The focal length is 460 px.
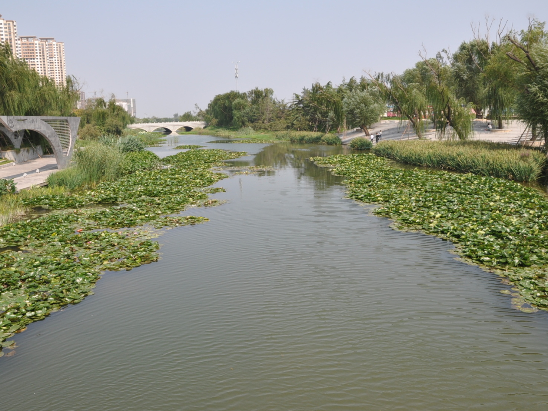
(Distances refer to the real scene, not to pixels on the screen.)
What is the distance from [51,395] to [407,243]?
7933 mm

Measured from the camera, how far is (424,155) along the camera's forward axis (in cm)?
2566

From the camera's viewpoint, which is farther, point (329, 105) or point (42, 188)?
point (329, 105)

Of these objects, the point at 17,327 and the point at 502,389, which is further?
the point at 17,327

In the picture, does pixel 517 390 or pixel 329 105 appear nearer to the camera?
pixel 517 390

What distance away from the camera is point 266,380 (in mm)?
5441

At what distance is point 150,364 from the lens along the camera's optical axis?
19.0ft

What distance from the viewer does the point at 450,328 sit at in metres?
6.58

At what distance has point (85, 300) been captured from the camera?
25.3 feet

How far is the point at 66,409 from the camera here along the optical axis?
4.96 metres

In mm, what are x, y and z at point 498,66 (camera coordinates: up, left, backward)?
(7994, -12959, -26379)

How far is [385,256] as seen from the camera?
977cm

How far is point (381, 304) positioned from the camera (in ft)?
24.2

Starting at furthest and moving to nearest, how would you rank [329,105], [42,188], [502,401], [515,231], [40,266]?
[329,105], [42,188], [515,231], [40,266], [502,401]

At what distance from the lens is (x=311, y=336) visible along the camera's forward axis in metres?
6.43

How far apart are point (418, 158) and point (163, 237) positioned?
61.5 ft

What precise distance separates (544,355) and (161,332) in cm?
510

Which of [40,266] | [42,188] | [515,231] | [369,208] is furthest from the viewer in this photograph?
[42,188]

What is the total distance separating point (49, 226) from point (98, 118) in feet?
130

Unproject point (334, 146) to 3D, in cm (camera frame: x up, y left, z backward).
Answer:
(621, -635, -4771)

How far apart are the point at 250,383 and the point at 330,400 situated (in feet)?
3.14

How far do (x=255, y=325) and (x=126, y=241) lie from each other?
5.21m

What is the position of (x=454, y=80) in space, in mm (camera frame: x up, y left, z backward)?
(11820, -17025, -43237)
